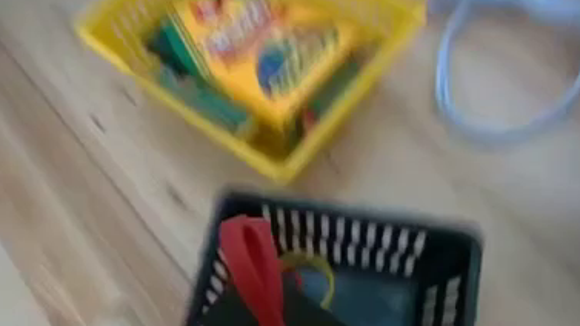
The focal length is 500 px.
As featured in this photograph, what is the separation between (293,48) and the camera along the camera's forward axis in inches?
10.72

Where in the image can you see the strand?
(271, 306)

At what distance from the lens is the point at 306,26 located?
0.925ft

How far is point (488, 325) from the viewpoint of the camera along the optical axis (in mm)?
251

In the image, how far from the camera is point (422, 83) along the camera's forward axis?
0.308 meters

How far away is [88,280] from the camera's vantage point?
270 millimetres

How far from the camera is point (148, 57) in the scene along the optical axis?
0.280m

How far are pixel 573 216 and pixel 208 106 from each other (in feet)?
0.627

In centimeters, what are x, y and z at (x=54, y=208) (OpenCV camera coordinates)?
(-14.6, 2.8, 29.0)

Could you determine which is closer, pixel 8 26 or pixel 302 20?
pixel 302 20

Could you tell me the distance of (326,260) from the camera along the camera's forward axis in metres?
0.262

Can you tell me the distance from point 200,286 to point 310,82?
116 millimetres

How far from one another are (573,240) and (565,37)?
4.57 inches

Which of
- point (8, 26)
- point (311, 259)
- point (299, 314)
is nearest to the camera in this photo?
point (299, 314)

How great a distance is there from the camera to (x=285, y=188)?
286 millimetres

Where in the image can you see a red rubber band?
[253, 269]

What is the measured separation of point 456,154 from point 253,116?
4.47 inches

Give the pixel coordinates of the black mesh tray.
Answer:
(393, 305)

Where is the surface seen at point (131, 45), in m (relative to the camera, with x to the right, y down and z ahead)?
(-0.096, -0.071, 0.298)

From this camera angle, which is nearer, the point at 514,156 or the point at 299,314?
the point at 299,314
